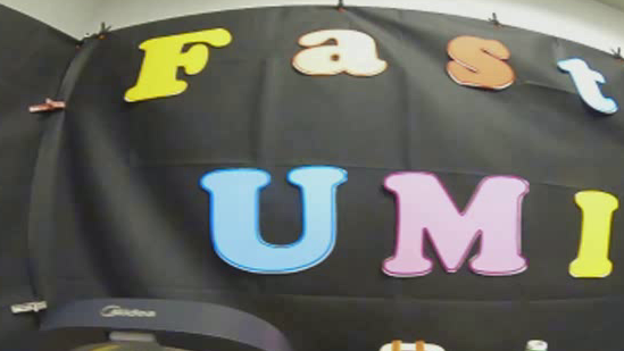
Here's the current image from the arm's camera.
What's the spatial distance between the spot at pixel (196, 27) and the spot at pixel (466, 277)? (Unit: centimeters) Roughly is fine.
~103 cm
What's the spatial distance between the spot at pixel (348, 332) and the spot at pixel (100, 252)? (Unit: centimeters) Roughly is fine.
~70 cm
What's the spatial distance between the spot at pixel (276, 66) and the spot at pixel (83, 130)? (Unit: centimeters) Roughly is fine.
~58 cm
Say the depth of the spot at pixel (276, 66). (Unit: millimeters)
Somewhere near 887 mm.
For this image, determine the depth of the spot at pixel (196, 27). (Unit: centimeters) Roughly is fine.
Somewhere near 93 cm.
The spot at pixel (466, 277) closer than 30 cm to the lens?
No.
